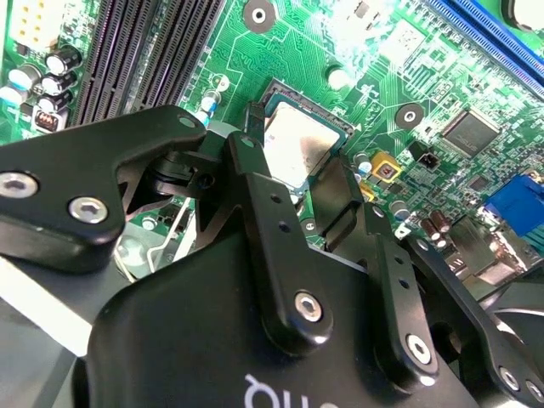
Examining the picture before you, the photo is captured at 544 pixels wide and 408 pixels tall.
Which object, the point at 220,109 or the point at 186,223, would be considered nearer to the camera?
the point at 220,109

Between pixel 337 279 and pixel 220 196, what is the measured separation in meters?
0.045

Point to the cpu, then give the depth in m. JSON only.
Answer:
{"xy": [297, 144], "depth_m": 0.148}

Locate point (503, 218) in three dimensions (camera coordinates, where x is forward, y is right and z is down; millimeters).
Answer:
(162, 114, 8)

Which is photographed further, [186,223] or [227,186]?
[186,223]

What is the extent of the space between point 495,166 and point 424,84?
5.9 centimetres

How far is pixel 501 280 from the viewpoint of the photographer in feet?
0.518

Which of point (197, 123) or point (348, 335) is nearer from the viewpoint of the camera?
point (348, 335)

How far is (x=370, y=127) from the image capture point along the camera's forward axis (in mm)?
148

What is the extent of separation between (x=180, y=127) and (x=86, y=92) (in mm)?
59

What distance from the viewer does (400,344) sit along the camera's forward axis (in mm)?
72

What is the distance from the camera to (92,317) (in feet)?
0.199

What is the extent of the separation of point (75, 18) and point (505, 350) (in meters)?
0.180

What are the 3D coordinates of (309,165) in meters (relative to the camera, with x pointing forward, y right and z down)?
(0.155, 0.018, -0.017)

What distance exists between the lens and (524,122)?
5.74 inches

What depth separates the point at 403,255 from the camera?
4.10 inches

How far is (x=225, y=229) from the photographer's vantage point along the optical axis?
0.098 m

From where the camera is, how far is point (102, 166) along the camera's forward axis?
0.251 ft
